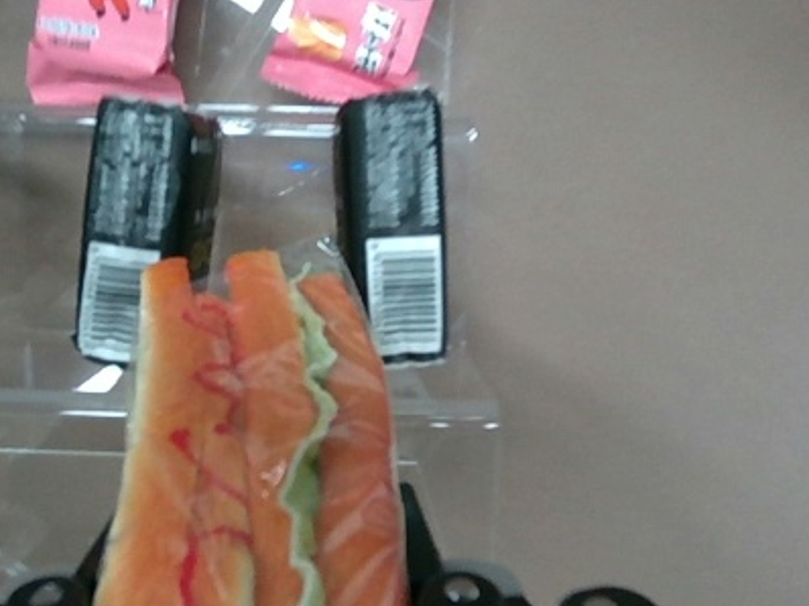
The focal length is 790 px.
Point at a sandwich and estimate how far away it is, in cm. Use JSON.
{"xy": [253, 596], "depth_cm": 10.8}
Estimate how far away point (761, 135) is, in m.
0.355
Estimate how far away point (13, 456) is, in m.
0.358
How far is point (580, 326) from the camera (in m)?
0.362
